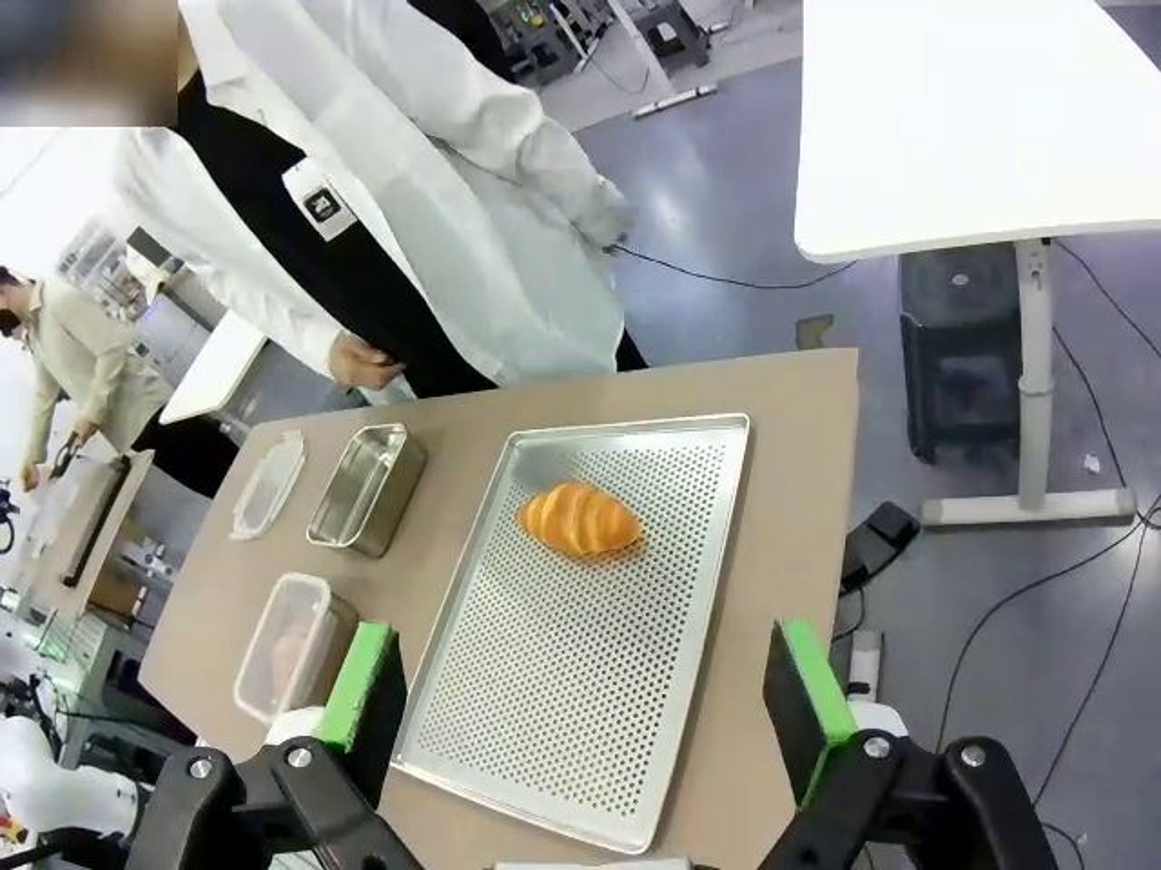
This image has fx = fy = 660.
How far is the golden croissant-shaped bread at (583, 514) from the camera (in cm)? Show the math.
Actual span ≈ 7.0 cm
Edges: (564, 554), (596, 489)
Span in pixels = sqrt((596 - 564)^2 + (554 - 489)^2) = 72 px
Depth = focal length * actual span / span in pixels = 660 * 7.0 / 72 = 64.2 cm
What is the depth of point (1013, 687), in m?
1.026
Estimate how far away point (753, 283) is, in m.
2.066
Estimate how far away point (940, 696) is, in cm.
110.3
